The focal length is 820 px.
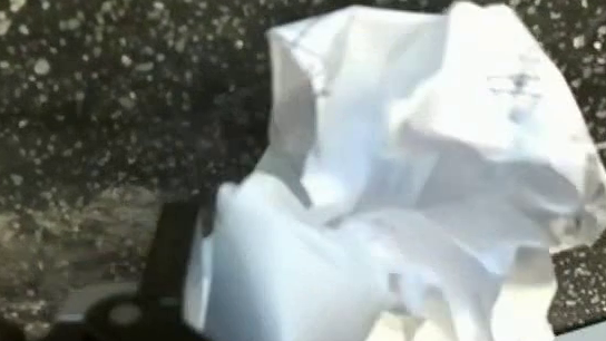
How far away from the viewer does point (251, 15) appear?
17.6 centimetres

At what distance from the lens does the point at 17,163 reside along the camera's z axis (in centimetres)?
19.3

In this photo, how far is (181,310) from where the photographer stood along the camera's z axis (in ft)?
0.402

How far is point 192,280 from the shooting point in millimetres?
139

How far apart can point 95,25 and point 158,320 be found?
3.21 inches

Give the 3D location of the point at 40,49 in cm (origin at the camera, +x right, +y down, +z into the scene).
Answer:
(-5.7, -2.6, 17.5)

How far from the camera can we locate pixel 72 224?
20.6cm

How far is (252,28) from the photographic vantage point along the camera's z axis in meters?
0.178

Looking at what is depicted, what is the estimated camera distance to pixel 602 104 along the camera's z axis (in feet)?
0.665

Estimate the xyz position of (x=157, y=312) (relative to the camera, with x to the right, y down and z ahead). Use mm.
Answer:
(-21, 20, 118)

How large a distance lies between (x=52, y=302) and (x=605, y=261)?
0.156 m

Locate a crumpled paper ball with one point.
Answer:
(431,181)

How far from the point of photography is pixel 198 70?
183 millimetres
